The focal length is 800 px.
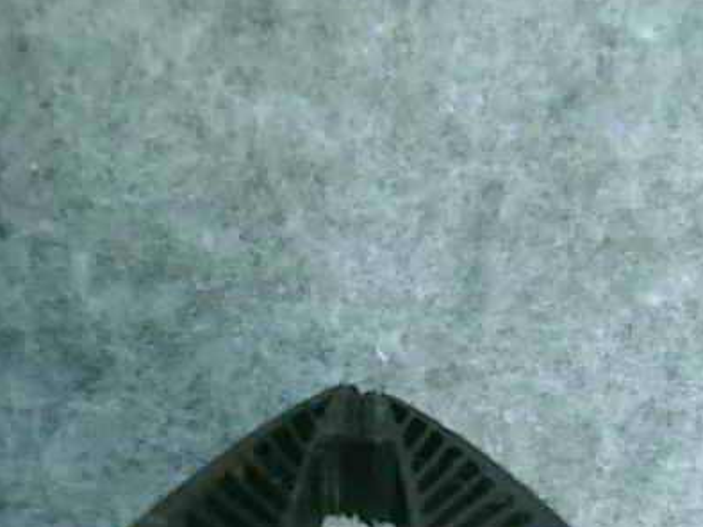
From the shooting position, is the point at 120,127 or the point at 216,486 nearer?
the point at 216,486

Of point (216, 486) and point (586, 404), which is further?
point (586, 404)

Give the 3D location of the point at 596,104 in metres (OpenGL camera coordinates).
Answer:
(0.044, 0.029, -0.142)

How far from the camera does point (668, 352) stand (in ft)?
0.457

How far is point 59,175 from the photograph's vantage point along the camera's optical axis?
0.137 m

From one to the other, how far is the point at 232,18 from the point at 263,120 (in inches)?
0.72

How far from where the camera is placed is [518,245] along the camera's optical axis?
0.457ft

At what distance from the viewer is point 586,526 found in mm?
137

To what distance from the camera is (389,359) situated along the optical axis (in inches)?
5.39

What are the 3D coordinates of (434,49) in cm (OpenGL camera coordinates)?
(1.5, 3.8, -14.2)

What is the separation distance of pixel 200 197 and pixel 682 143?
86 millimetres

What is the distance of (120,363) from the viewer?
13.5 cm

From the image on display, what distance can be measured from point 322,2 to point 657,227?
0.072 meters

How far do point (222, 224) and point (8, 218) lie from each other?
0.111ft

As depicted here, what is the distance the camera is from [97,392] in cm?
13.4

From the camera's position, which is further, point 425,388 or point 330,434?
point 425,388

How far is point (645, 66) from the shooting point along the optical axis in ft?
0.471

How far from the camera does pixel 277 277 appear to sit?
137 millimetres

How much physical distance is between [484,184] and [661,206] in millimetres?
33

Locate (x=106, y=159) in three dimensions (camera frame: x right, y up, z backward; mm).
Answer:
(-40, 17, -138)

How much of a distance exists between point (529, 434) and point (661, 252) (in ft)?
0.132
